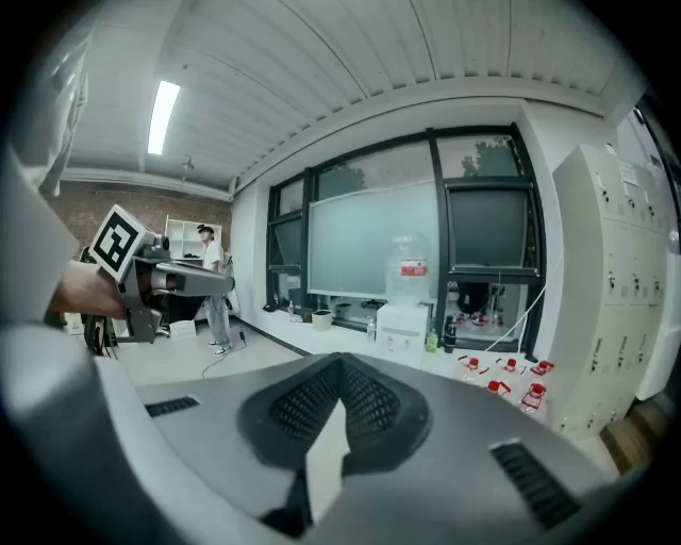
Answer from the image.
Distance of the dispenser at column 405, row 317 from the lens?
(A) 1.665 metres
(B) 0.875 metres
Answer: B
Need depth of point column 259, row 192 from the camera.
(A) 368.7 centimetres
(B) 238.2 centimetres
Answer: B
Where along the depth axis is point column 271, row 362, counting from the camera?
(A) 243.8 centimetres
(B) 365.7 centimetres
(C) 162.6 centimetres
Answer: C
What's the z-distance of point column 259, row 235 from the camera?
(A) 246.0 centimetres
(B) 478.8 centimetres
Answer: A
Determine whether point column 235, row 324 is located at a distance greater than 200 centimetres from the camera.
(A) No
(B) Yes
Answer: B
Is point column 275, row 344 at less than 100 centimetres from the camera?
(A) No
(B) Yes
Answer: A
